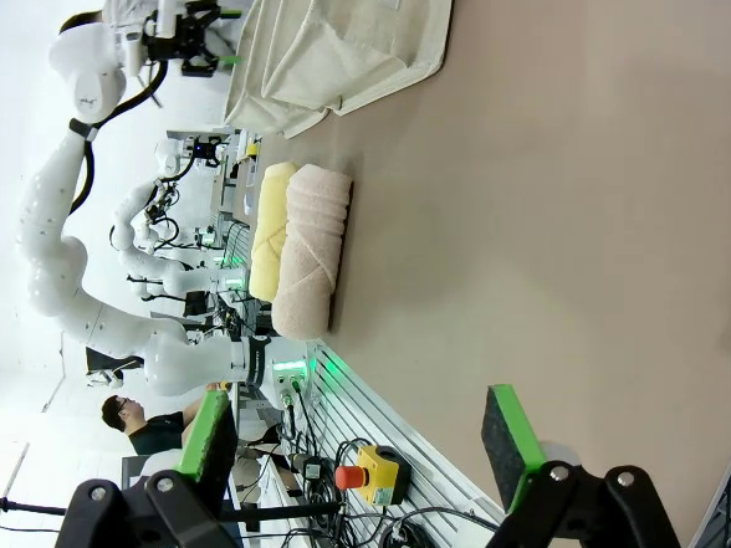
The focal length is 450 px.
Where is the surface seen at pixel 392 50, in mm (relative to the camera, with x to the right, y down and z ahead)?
(24, -199, 367)

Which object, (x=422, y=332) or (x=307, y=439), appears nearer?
(x=422, y=332)

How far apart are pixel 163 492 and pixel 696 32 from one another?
28.9 centimetres

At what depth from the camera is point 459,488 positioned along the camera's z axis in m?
0.535

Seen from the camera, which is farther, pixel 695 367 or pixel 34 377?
pixel 34 377

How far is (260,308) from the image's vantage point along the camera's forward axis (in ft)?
6.941

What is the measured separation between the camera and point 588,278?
234mm

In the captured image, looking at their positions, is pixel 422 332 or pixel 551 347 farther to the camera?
pixel 422 332

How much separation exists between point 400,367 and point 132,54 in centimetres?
61.7

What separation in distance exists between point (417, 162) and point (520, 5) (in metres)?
0.176

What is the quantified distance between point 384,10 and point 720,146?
0.299m

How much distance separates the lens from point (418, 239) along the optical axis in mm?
404

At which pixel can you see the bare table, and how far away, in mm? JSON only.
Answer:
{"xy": [565, 226], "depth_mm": 251}

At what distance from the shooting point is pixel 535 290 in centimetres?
27.1

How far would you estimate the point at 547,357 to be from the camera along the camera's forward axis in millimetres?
256

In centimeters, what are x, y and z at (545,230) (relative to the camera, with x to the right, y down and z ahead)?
(11.2, -2.8, 26.7)

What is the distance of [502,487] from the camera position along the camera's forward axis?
0.114 metres

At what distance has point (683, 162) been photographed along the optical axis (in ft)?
0.587
